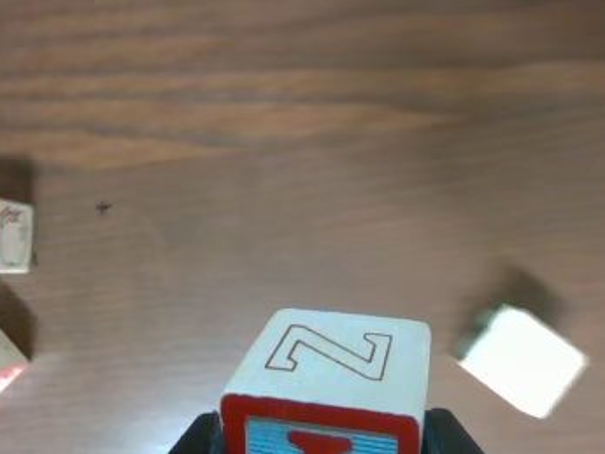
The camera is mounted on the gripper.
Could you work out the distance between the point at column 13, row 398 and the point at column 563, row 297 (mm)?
Roughly 244 mm.
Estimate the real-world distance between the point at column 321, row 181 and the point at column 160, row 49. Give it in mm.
Roughly 94 mm.
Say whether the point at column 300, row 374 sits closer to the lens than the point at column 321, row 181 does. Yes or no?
Yes.
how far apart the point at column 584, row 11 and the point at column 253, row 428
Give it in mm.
Roughly 245 mm.
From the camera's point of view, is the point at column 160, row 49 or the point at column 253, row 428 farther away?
The point at column 160, row 49.
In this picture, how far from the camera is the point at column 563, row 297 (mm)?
Roughly 238 mm.
